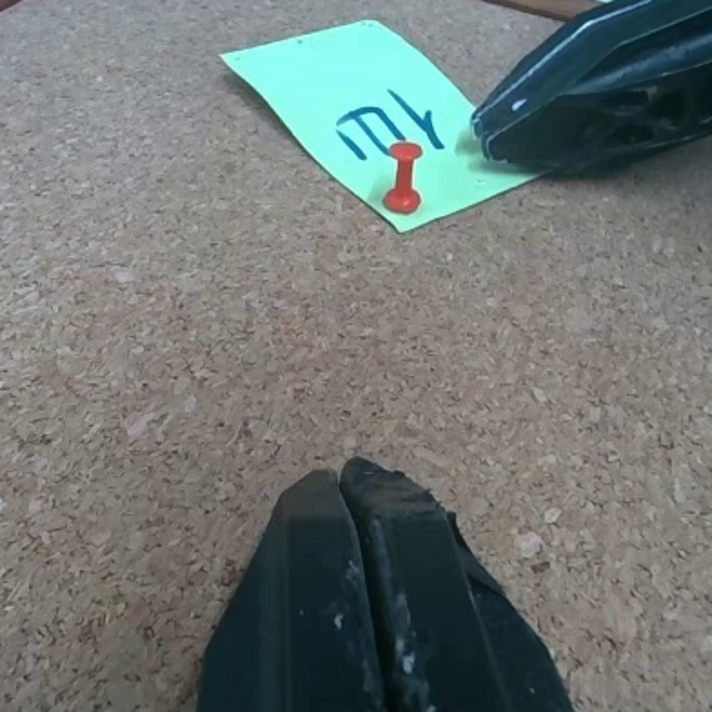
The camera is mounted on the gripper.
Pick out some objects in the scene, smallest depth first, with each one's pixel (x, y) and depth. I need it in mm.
- red push pin: [402, 197], 151 mm
- green paper note: [347, 91], 182 mm

